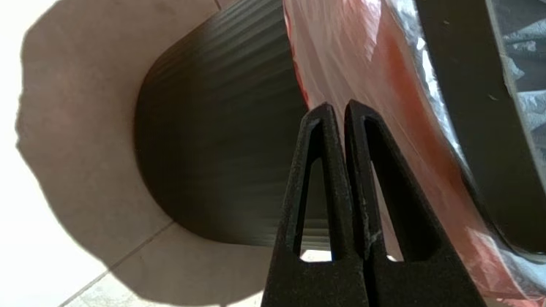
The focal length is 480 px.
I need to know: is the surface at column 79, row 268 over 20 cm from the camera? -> yes
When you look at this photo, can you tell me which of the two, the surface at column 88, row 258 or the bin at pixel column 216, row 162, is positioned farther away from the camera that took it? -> In this photo, of the surface at column 88, row 258 and the bin at pixel column 216, row 162, the more distant one is the surface at column 88, row 258.
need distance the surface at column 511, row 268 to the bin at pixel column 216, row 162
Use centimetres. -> The distance from the surface at column 511, row 268 to the bin at pixel column 216, row 162 is 19.6 cm.
